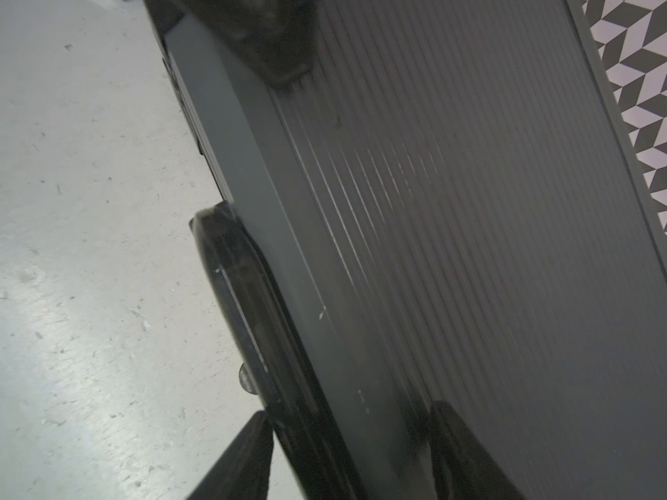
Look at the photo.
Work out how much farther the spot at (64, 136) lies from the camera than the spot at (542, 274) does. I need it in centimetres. 3.2
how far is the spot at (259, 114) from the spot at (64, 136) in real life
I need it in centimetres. 17.1
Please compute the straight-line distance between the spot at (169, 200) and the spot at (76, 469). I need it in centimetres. 15.9
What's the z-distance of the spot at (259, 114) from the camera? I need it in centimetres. 7.9
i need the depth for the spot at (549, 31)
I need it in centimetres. 15.7
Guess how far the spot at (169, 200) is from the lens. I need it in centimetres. 18.7
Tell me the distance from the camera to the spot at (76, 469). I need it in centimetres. 15.1
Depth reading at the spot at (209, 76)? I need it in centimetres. 7.6
